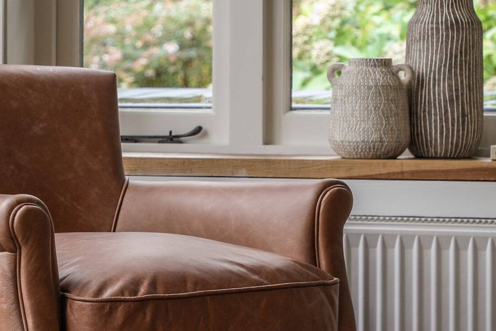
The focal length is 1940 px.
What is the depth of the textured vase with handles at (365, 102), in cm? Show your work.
Endpoints: (370, 57), (370, 158)
Actual size ≈ 25.2 cm
Apparent size = 158 - 57 = 101 px
Depth = focal length × actual size / apparent size = 1940 × 25.2 / 101 = 484.0 cm
